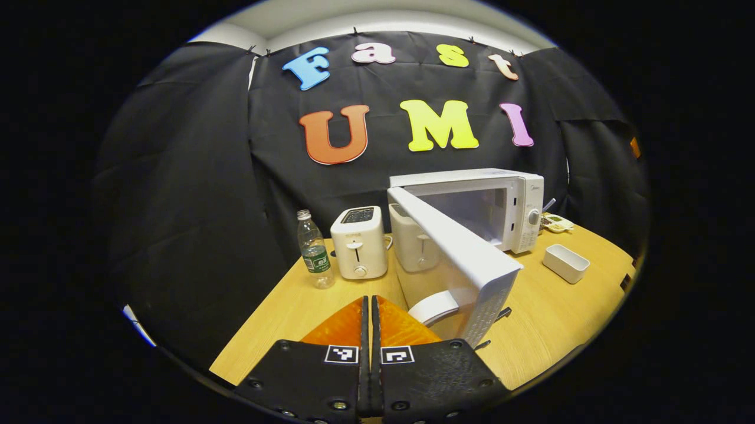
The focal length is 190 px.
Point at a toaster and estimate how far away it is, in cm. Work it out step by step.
Position in the image: (357, 234)
Edge pixels: (334, 247), (384, 240)
Span in pixels = √((384 - 334)² + (247 - 240)²) = 50 px
True span ≈ 11.3 cm
Depth = focal length · true span / span in pixels = 190 · 11.3 / 50 = 42.9 cm
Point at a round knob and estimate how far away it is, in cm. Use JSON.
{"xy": [533, 218], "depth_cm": 34.5}
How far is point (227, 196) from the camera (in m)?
0.563
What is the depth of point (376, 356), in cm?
6.0
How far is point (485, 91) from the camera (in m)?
0.637
